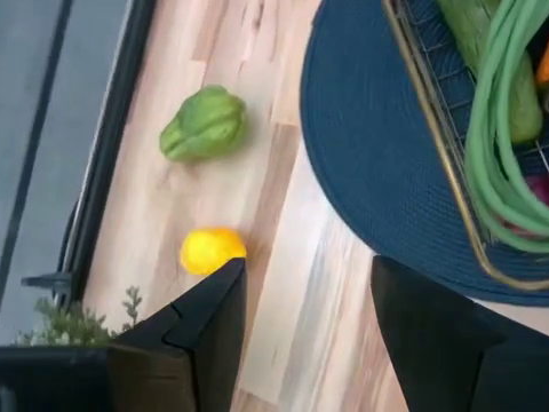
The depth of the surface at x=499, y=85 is 240 millimeters.
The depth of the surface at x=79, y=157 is 1668 millimeters.
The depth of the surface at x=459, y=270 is 308 millimeters.
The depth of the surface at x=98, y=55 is 1674 millimeters.
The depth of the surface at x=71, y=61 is 1736 millimeters.
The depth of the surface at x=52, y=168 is 1727 millimeters.
